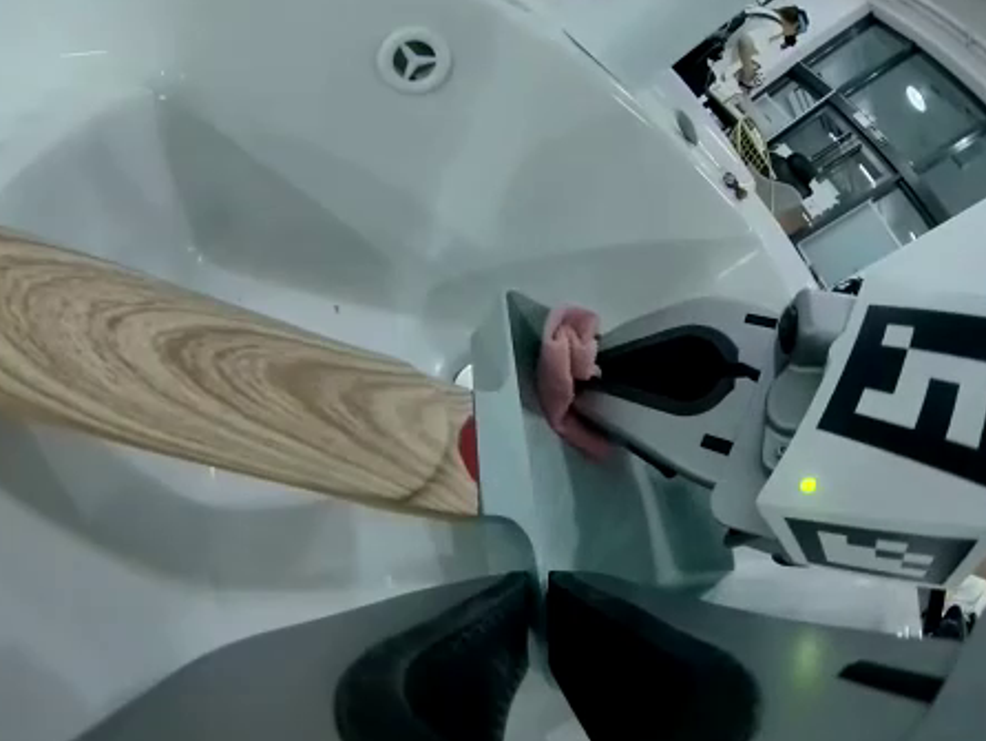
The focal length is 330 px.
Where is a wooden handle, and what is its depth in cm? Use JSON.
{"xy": [339, 401], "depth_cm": 6.9}
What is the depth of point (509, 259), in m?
0.198
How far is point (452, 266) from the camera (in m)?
0.187
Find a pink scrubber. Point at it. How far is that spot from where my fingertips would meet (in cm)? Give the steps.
Where the fingertips would meet: at (558, 564), depth ≈ 11.0 cm
Pink scrubber: at (569, 335), depth ≈ 16.6 cm
Ahead = object depth - fingertip depth = 16.6 - 11.0 = 5.6 cm
Right of the fingertips ≈ 0.9 cm
Down from the fingertips ≈ -9.2 cm
Distance = √(ahead² + right² + down²) = √(5.6² + 0.9² + (-9.2)²) = 10.8 cm
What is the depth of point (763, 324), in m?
0.134
